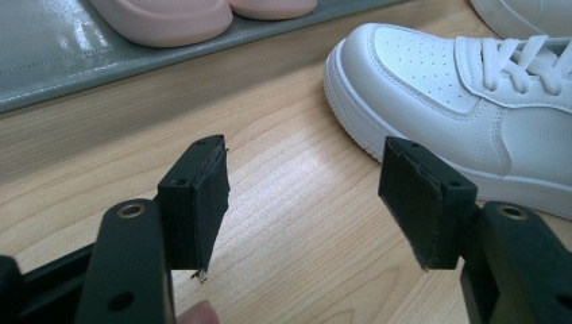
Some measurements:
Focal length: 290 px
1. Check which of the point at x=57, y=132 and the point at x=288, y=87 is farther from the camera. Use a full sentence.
Between the point at x=57, y=132 and the point at x=288, y=87, the object deeper in the scene is the point at x=288, y=87.
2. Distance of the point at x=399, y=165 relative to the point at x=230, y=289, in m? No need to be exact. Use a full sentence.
Going straight from the point at x=230, y=289 to the point at x=399, y=165 covers 0.10 metres.
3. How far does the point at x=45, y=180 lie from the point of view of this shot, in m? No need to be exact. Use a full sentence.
The image puts the point at x=45, y=180 at a depth of 0.15 metres.
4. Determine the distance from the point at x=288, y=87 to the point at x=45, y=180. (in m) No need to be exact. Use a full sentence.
The direct distance between the point at x=288, y=87 and the point at x=45, y=180 works out to 0.16 metres.
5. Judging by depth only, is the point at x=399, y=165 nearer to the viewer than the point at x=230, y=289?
Yes
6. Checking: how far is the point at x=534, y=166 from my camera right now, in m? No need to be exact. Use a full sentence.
From the look of it, the point at x=534, y=166 is 0.18 metres from the camera.
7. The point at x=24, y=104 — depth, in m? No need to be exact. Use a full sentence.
The point at x=24, y=104 lies at roughly 0.17 metres from the camera.
